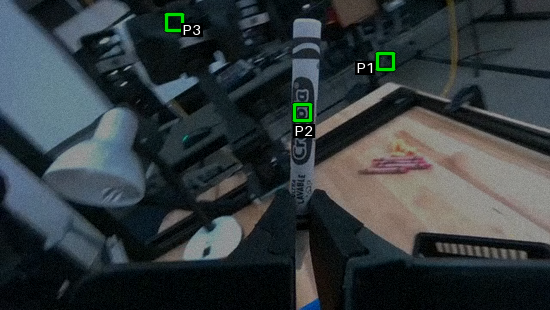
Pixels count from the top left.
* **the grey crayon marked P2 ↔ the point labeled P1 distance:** 3.40 m
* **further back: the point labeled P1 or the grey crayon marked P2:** The point labeled P1
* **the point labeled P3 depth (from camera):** 0.28 m
